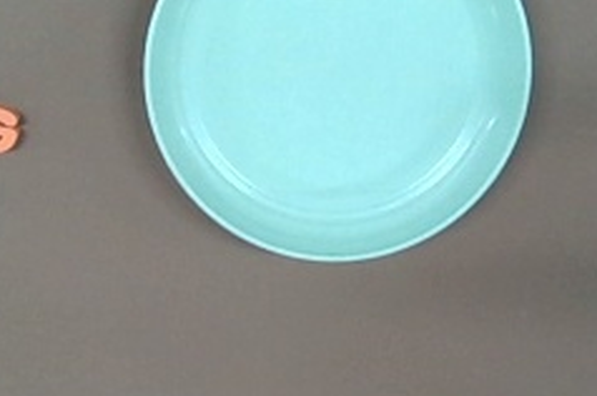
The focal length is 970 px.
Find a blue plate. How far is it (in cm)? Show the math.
Location: (339, 43)
Opposite edges: (146, 68), (530, 68)
Span in the image = 530 − 146 = 384 px
Physical span ≈ 19.8 cm
Depth = focal length × physical span / span in the image = 970 × 19.8 / 384 = 50.0 cm
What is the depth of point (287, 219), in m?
0.540
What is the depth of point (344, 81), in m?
0.521
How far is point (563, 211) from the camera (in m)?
0.553
